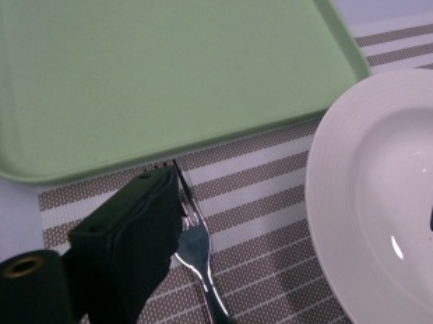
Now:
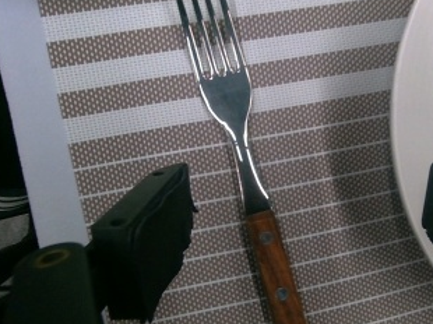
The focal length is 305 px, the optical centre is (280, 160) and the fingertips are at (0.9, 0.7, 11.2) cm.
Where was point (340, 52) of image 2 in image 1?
[271, 196]
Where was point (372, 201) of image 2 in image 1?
[321, 307]
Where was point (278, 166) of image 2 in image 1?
[239, 293]
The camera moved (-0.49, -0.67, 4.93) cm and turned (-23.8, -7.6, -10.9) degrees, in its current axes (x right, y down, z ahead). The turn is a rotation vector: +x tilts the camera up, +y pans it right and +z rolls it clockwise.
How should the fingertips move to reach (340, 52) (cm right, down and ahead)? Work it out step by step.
Match in image 1: (271, 196)
Lens distortion: small
Corrected for the turn = (271, 196) rotated by (23.8, 7.6, 10.9) degrees = (318, 68)
Parallax in x = 318 - 340 = -22 px
Pixels from centre = 318 - 280 = 38 px
Depth = (focal length * move right - pixels from centre * move ahead) / parallax = (305 * (-0.49) - 38 * 4.93) / (-22) = (-149.45 - 187.34) / (-22) = -336.79 / (-22) = 15.3 cm
Right of the camera = (x - centre x) * depth / focal length = (340 - 280) * 15.3 / 305 = 3.0 cm
Down from the camera = (y - centre y) * depth / focal length = (52 - 160) * 15.3 / 305 = -5.4 cm
From the fingertips = (right, down, depth) - fingertips = (3.0, -5.4, 15.3) - (0.9, 0.7, 11.2) = (2.1, -6.1, 4.1) cm
Between the fingers? no
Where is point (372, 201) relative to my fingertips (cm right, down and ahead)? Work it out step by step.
Match in image 1: (321, 307)
Lens distortion: small
Corrected for the turn = (321, 307) rotated by (23.8, 7.6, 10.9) degrees = (342, 180)
Parallax in x = 342 - 372 = -30 px
Pixels from centre = 342 - 280 = 62 px
Depth = (focal length * move right - pixels from centre * move ahead) / parallax = (305 * (-0.49) - 62 * 4.93) / (-30) = (-149.45 - 305.66) / (-30) = -455.11 / (-30) = 15.2 cm
Right of the camera = (x - centre x) * depth / focal length = (372 - 280) * 15.2 / 305 = 4.6 cm
Down from the camera = (y - centre y) * depth / focal length = (201 - 160) * 15.2 / 305 = 2.0 cm
From the fingertips = (right, down, depth) - fingertips = (4.6, 2.0, 15.2) - (0.9, 0.7, 11.2) = (3.7, 1.3, 4.0) cm
Between the fingers? no
